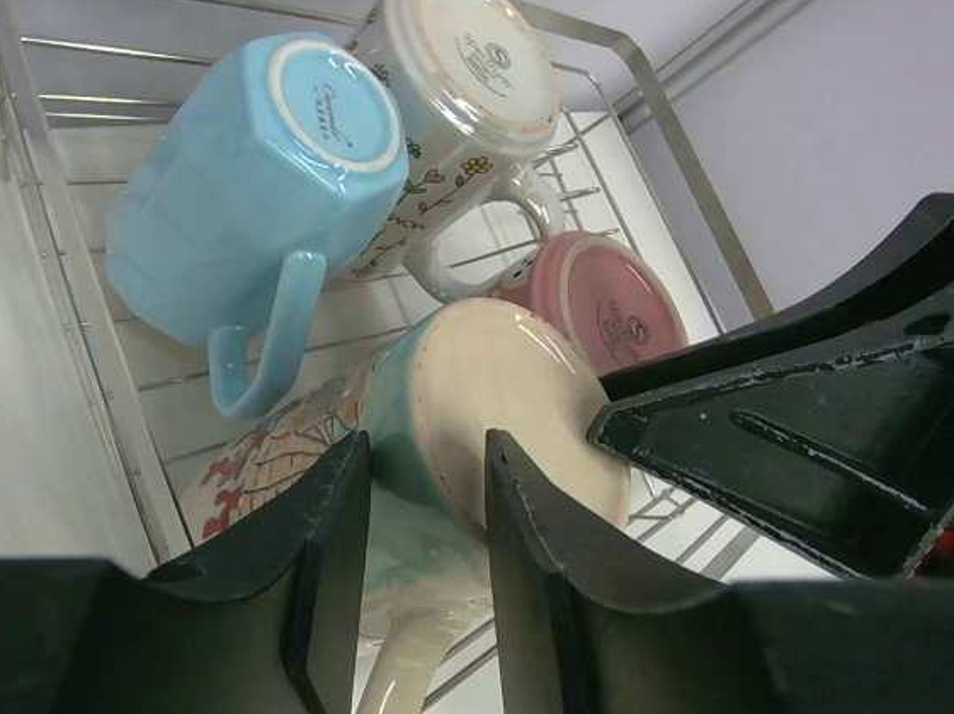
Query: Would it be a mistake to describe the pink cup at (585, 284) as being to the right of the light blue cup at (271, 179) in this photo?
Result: No.
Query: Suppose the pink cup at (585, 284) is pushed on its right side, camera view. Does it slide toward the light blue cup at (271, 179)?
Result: Yes.
